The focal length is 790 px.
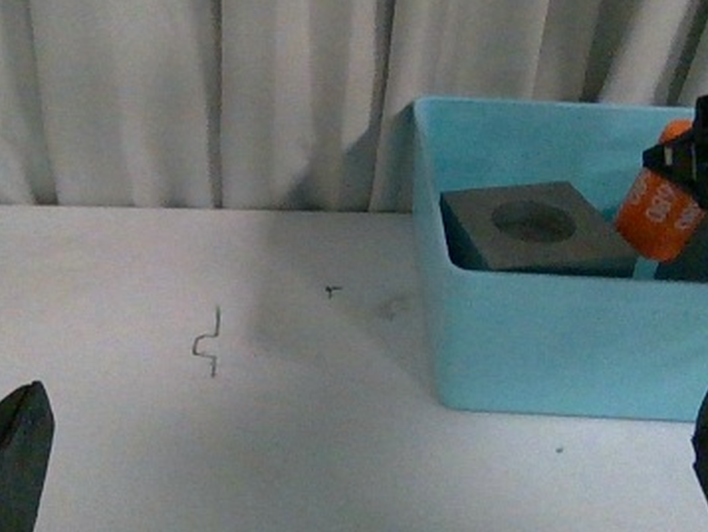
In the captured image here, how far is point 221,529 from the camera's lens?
399mm

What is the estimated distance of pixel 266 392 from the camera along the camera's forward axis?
0.48 metres

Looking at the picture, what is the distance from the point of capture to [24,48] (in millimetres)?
555

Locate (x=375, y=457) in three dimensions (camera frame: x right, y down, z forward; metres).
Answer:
(0.011, 0.106, 0.448)

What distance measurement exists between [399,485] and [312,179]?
281 mm

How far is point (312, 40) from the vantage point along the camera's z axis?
56.0cm

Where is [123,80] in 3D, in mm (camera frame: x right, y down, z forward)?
(-170, -137, 566)

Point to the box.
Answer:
[643, 336]

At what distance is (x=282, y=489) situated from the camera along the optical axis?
1.389ft

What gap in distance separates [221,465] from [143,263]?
0.20m

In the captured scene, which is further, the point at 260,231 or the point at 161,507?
the point at 260,231

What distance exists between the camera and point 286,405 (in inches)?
18.62

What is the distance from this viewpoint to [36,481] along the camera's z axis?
9.5cm

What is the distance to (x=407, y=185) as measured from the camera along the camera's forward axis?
64.0cm

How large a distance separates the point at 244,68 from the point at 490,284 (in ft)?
0.87

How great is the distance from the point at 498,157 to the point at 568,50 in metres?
0.09

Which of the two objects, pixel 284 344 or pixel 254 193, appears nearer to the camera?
pixel 284 344

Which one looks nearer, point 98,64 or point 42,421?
point 42,421
